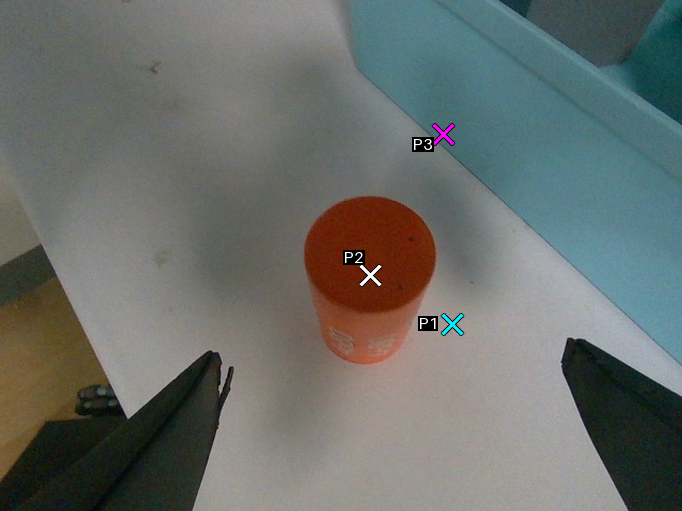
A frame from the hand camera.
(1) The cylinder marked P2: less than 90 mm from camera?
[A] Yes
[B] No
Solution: B
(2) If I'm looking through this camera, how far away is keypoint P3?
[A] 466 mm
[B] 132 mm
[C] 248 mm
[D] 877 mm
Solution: C
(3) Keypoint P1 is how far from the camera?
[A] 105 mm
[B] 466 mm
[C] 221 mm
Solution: C
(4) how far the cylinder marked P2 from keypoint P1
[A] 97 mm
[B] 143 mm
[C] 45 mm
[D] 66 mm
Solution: A
